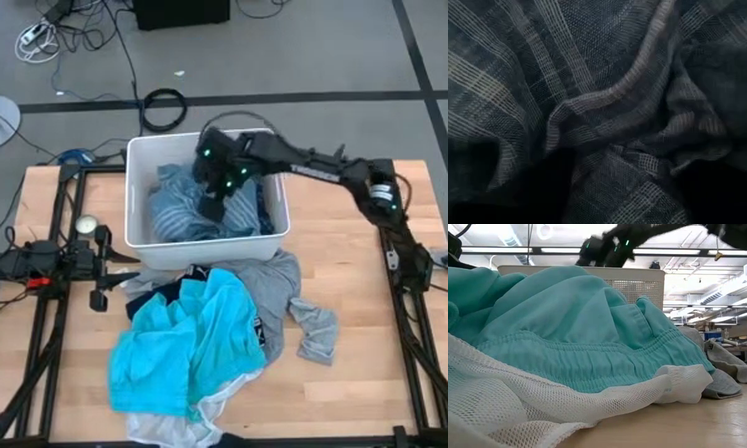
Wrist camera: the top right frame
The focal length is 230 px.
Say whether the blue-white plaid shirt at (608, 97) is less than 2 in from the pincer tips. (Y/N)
Y
